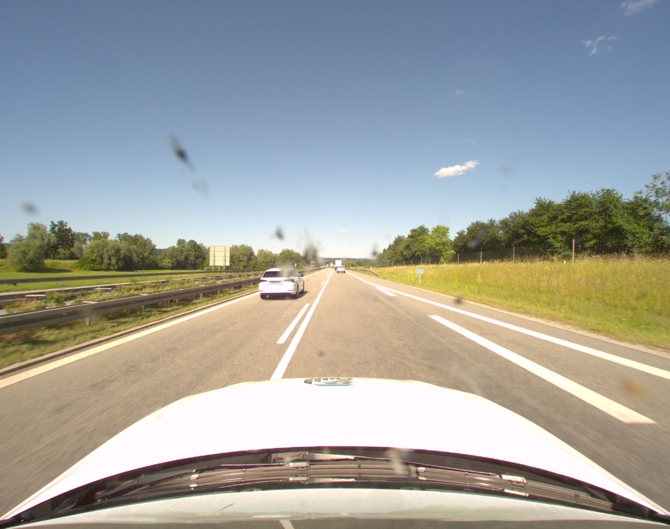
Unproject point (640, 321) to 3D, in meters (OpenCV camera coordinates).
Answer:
(7.77, 1.43, 7.97)

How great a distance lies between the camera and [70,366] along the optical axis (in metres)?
4.59

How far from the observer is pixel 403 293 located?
16099mm

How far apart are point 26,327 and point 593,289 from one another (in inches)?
670

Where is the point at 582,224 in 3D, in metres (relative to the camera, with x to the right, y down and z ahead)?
(32.81, -5.21, 41.16)

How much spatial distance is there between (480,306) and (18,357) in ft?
39.0

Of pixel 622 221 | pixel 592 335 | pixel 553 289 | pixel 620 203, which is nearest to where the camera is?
pixel 592 335

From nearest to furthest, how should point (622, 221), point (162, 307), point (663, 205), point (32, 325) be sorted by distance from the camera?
point (32, 325) < point (162, 307) < point (663, 205) < point (622, 221)

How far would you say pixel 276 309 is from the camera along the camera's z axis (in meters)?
10.8

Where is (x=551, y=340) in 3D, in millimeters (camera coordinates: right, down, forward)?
(4174, 1459, 5981)

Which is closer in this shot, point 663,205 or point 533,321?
point 533,321

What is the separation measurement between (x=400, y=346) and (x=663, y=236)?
44.6 meters

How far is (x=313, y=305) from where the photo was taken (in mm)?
11478

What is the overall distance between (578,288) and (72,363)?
1614 centimetres

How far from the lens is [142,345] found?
5882 mm

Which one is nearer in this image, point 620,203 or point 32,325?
point 32,325

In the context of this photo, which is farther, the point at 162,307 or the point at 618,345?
the point at 162,307

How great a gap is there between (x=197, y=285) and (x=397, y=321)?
29.8 ft

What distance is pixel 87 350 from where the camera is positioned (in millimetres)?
5468

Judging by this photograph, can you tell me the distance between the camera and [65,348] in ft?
17.6

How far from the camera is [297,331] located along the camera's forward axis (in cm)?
695

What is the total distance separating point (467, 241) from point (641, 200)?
1352 inches

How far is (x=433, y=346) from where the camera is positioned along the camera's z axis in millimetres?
5594
